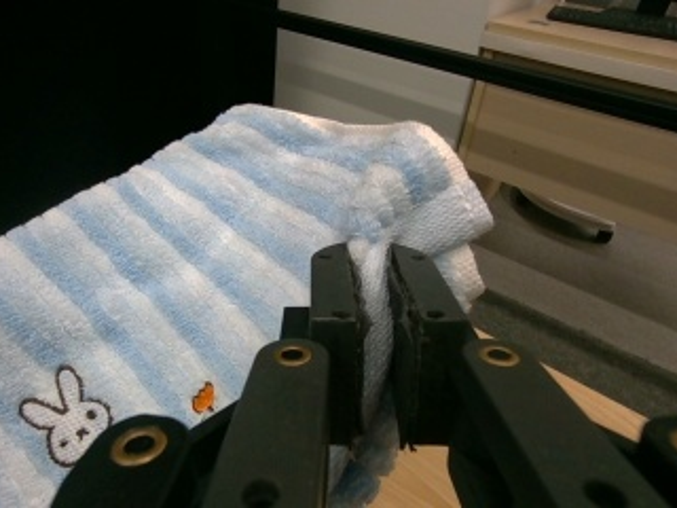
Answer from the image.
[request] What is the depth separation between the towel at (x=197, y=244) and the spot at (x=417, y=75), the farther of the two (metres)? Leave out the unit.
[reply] 1.18
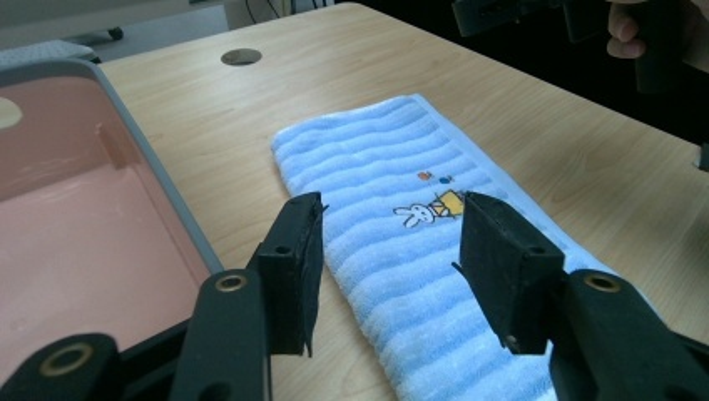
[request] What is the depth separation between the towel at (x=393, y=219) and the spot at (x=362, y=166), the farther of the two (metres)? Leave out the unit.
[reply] 0.04
